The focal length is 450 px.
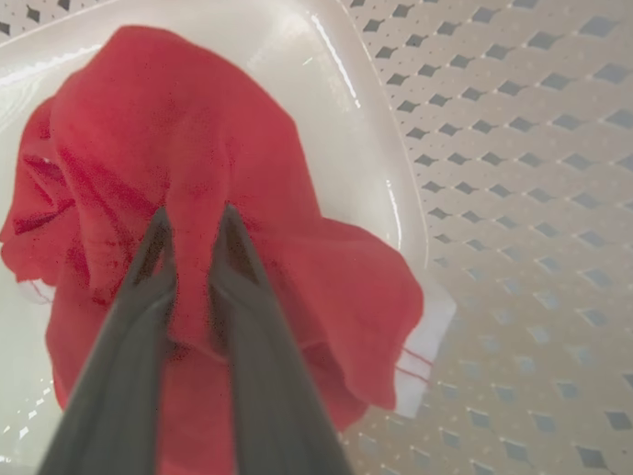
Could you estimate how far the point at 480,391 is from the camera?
0.191 meters

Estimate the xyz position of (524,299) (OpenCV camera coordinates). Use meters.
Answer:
(0.076, 0.023, 0.198)

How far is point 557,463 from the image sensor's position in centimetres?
16.4

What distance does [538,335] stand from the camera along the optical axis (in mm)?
190

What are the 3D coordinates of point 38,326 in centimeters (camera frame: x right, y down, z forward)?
(-13.3, 4.5, 20.2)

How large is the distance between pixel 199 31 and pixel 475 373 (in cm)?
17.9

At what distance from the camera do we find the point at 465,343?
207 millimetres

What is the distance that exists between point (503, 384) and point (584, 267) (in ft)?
0.163

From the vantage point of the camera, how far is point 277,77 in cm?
20.9

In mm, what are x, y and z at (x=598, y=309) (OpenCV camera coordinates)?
(89, 22, 174)

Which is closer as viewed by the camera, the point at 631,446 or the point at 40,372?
the point at 631,446

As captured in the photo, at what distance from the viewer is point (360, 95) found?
21.8 cm

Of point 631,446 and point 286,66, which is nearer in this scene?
point 631,446

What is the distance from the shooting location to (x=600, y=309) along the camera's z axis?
0.570ft

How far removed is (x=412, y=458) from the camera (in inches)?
7.06

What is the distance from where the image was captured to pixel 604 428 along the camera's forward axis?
0.163 m

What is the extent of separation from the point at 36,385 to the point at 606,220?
242mm

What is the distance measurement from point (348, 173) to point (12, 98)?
0.524ft

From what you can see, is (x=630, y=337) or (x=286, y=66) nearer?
(x=630, y=337)

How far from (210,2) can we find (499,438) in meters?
0.198
